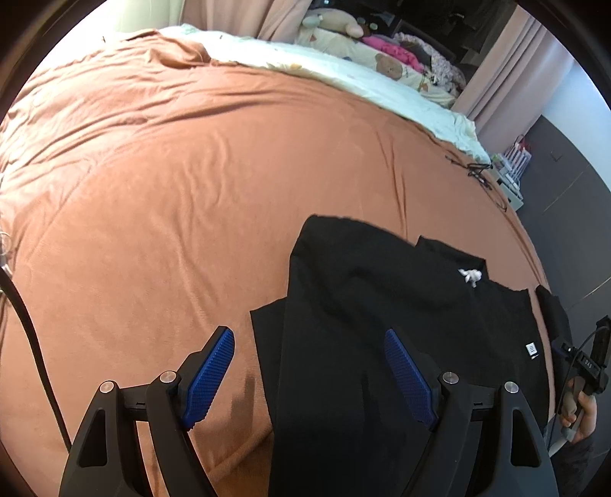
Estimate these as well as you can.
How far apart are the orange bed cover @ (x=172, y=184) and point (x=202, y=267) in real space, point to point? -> Roughly 11.7 centimeters.
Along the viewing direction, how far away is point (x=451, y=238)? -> Point (x=451, y=238) sits about 35.6 centimeters away.
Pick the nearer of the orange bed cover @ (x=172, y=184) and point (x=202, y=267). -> The nearer one is point (x=202, y=267).
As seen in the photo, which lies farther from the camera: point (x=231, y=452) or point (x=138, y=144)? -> Point (x=138, y=144), by depth.
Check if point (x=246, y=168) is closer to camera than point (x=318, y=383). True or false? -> false
